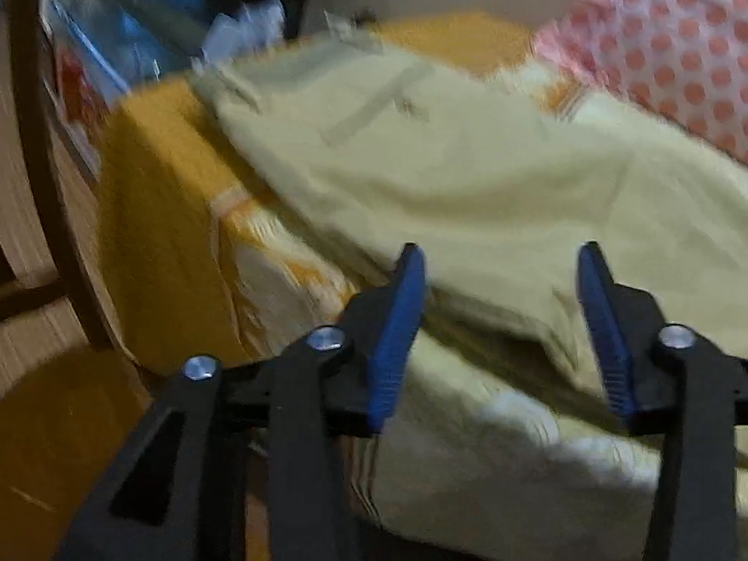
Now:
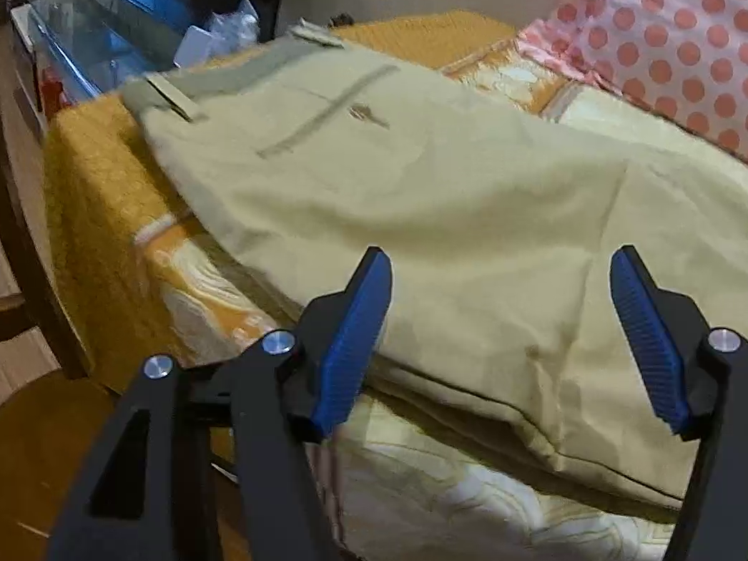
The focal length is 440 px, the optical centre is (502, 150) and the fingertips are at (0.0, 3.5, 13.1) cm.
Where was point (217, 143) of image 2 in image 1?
[283, 127]
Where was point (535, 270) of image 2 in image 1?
[553, 240]
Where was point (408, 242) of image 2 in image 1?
[451, 213]
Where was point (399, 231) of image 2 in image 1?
[444, 203]
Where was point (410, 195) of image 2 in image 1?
[451, 175]
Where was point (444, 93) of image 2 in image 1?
[472, 91]
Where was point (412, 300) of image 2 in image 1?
[455, 260]
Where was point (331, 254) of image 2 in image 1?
[394, 219]
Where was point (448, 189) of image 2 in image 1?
[481, 172]
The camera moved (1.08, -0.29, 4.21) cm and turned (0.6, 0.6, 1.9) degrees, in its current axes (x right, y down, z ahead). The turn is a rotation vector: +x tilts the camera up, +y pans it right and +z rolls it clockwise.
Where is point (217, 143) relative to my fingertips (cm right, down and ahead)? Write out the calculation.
Same point in image 1: (283, 127)
Lens distortion: too large to triangulate
Depth: about 16.6 cm
Right of the camera: about -12.7 cm
Down from the camera: about -0.3 cm
From the fingertips = (right, down, depth) - fingertips = (-12.7, -0.3, 16.6) - (0.0, 3.5, 13.1) = (-12.7, -3.8, 3.5) cm
Between the fingers? no
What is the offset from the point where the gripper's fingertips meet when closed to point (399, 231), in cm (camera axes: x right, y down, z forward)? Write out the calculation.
Same point in image 1: (444, 203)
Lens distortion: small
With the camera's turn undone = (444, 203) rotated by (-0.6, -0.6, -1.9) degrees = (441, 210)
Shift in x = 441 - 399 = 42 px
Pixels from centre = 441 - 502 = -61 px
Depth = (focal length * move right - pixels from centre * move ahead) / shift = (440 * 1.08 - (-61) * 4.21) / 42 = (475.2 - (-256.81)) / 42 = 732.01 / 42 = 17.4 cm
Right of the camera: about -4.2 cm
Down from the camera: about 3.3 cm
From the fingertips = (right, down, depth) - fingertips = (-4.2, 3.3, 17.4) - (0.0, 3.5, 13.1) = (-4.2, -0.2, 4.3) cm
Between the fingers? no
